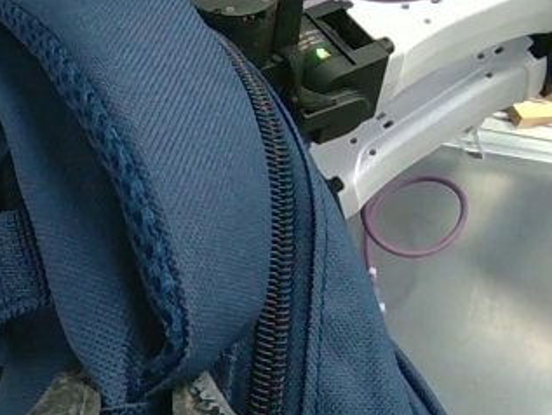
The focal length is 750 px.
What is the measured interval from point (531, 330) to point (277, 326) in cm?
68.3

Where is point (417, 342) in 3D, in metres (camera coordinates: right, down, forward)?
(0.129, 0.128, 0.726)

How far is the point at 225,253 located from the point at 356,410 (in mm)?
51

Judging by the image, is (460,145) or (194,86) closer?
(194,86)

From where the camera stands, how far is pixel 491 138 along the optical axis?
989mm

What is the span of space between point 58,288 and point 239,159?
0.040 meters

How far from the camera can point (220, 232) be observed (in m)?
0.126

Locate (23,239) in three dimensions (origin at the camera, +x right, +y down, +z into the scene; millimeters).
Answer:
(-48, 6, 136)

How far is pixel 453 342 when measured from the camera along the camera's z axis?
2.422 ft

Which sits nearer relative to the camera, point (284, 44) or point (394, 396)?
point (394, 396)

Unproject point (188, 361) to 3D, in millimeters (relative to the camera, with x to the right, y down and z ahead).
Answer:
(-14, 24, 116)

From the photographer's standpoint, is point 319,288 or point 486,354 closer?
point 319,288

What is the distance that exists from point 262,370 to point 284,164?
43 millimetres

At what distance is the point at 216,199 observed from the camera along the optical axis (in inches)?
5.06

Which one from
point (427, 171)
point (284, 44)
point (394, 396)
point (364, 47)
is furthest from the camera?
point (427, 171)

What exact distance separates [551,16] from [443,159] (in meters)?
0.349

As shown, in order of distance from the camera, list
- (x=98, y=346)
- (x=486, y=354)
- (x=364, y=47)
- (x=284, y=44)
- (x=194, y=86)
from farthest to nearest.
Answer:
(x=486, y=354) > (x=364, y=47) > (x=284, y=44) > (x=194, y=86) > (x=98, y=346)

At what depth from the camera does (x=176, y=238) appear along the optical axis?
0.385ft

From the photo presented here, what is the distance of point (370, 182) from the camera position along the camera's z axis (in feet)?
2.061

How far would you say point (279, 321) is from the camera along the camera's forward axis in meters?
0.148

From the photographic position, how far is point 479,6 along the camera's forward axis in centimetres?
55.1

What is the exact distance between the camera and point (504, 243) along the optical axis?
0.859 meters

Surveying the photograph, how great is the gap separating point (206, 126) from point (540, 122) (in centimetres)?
96.5
